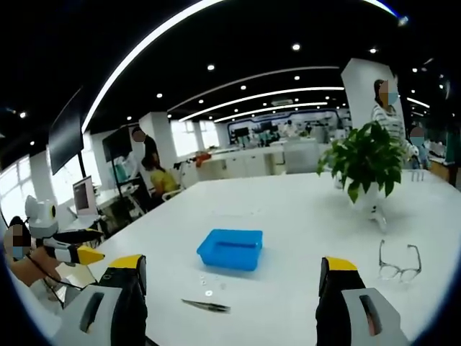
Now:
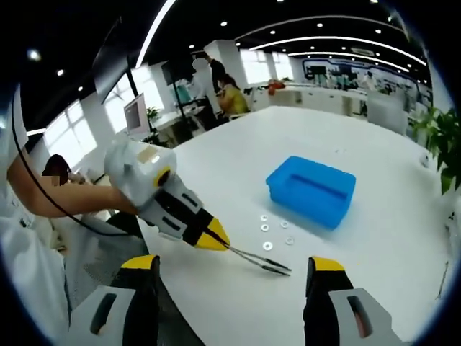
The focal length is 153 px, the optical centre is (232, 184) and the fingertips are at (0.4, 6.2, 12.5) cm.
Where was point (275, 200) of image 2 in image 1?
[206, 263]
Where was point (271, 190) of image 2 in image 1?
[202, 257]
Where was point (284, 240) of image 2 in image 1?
[219, 287]
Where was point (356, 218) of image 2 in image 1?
[271, 258]
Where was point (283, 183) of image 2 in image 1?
[210, 250]
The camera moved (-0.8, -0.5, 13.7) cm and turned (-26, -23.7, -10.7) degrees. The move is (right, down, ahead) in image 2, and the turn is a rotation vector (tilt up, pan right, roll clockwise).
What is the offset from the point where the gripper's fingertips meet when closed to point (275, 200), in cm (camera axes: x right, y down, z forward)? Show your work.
Match in image 1: (206, 263)
Lens distortion: too large to triangulate
Estimated depth: about 31.2 cm
Right of the camera: about 9.1 cm
Down from the camera: about 3.4 cm
Offset = (right, down, depth) - fingertips = (9.1, 3.4, 31.2) - (0.4, 6.2, 12.5) = (8.7, -2.8, 18.7) cm
Between the fingers? no
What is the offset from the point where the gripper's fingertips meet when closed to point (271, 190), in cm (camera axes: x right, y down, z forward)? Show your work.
Match in image 1: (202, 257)
Lens distortion: too large to triangulate
Estimated depth: about 30.5 cm
Right of the camera: about 7.9 cm
Down from the camera: about 1.3 cm
Offset = (right, down, depth) - fingertips = (7.9, 1.3, 30.5) - (0.4, 6.2, 12.5) = (7.5, -4.9, 18.0) cm
Between the fingers? no
